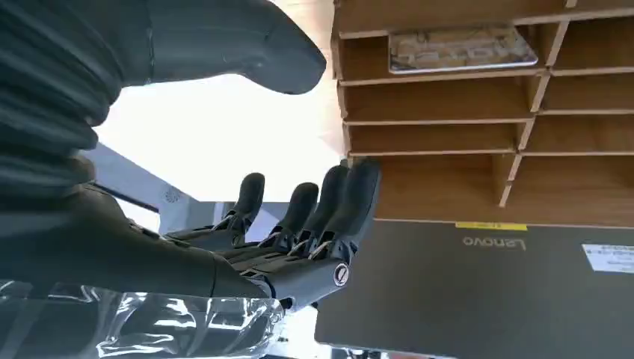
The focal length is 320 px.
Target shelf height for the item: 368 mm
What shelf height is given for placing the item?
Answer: The given shelf height is 368 mm.
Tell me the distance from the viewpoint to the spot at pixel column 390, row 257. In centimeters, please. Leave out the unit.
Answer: 35.2
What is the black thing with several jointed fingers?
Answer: A robot hand
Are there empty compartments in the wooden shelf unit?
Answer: Yes, several are empty.
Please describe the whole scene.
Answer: A black robotic hand reaches in from the left, with clear plastic wrapped along its lower side. On the right is a brown wooden shelf unit with several compartments, one holding a flat patterned item, next to a dark grey Lenovo surface. The background on the left is very bright.
